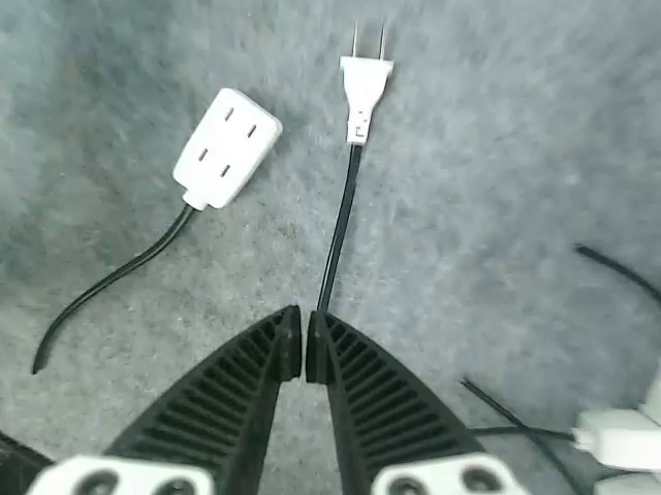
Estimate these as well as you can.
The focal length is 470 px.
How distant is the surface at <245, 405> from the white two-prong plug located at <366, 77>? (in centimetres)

17.3 cm.

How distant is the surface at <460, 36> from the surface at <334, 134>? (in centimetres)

7.4 cm.

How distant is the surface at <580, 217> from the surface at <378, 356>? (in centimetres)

18.2 cm.

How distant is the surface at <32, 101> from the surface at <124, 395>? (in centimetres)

15.9 cm.

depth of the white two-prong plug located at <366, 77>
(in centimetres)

22.1 cm.

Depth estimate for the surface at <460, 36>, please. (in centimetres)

22.2 cm.

